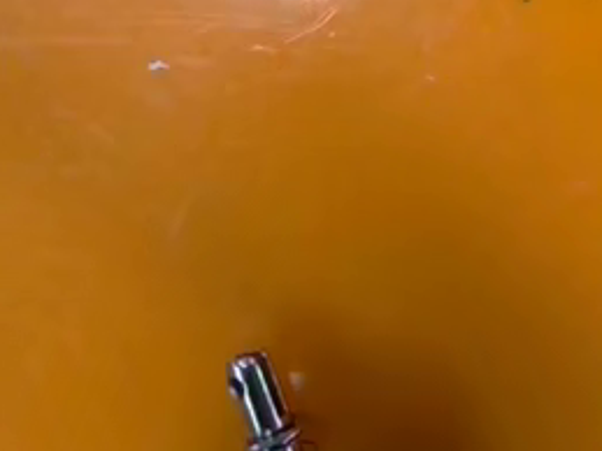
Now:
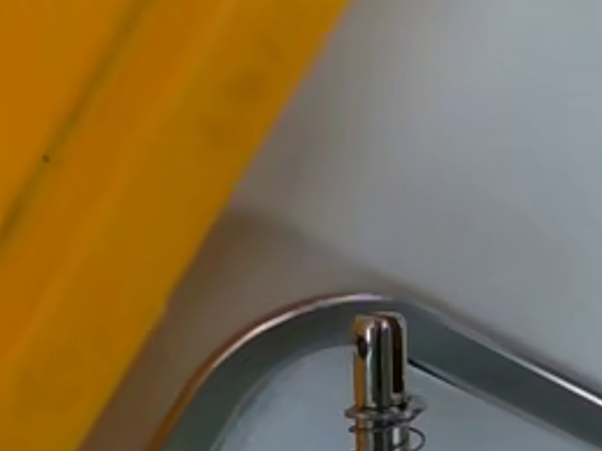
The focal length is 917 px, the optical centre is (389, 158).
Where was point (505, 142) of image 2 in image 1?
out of view
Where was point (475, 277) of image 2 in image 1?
out of view
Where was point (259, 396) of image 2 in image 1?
out of view
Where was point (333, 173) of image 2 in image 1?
out of view
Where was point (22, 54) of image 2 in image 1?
out of view
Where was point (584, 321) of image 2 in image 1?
out of view
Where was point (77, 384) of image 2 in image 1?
out of view
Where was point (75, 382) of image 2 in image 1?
out of view
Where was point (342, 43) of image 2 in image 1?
out of view
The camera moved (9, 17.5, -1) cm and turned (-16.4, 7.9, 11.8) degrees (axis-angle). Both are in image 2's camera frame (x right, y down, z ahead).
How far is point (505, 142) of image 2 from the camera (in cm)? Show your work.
In image 1: out of view, so can't triangulate
Depth by eye ≈ 22.0 cm
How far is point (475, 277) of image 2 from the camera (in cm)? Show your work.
In image 1: out of view, so can't triangulate
Depth by eye ≈ 22.7 cm
